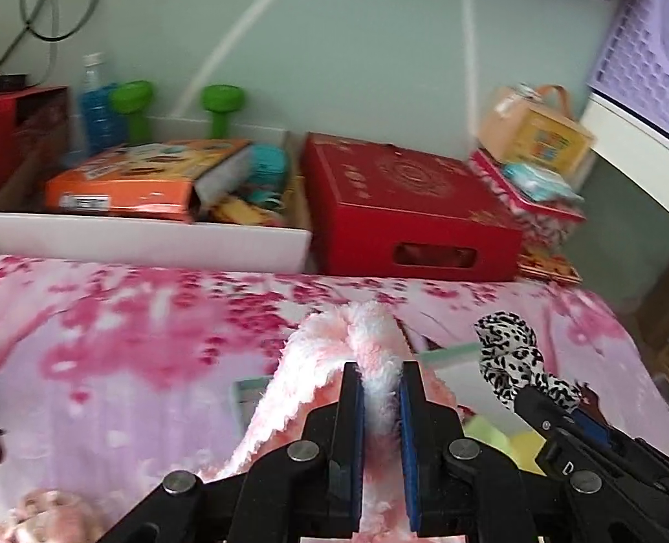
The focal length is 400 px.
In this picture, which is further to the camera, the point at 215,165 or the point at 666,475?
the point at 215,165

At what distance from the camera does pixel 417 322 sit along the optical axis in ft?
1.416

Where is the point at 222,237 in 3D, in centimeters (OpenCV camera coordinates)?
(-12.3, -3.7, 42.4)

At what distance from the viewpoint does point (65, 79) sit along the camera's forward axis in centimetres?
51.1

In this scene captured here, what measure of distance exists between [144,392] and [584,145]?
0.862 metres

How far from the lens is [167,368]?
1.026 ft

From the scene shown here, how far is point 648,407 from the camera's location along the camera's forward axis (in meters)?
0.388

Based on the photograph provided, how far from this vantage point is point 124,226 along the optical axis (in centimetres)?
38.8

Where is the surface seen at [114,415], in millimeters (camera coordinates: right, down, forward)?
(-176, 112, 266)

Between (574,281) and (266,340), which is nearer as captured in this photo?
(266,340)

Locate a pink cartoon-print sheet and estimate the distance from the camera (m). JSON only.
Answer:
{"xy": [131, 344], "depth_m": 0.318}

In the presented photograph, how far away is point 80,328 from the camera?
0.312 metres

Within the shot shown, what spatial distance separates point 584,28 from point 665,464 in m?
0.853

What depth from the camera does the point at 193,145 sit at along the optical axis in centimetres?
51.4

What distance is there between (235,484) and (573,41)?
0.931 meters

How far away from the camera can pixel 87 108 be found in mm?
513

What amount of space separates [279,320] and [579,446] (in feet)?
0.979

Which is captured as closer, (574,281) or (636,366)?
(636,366)
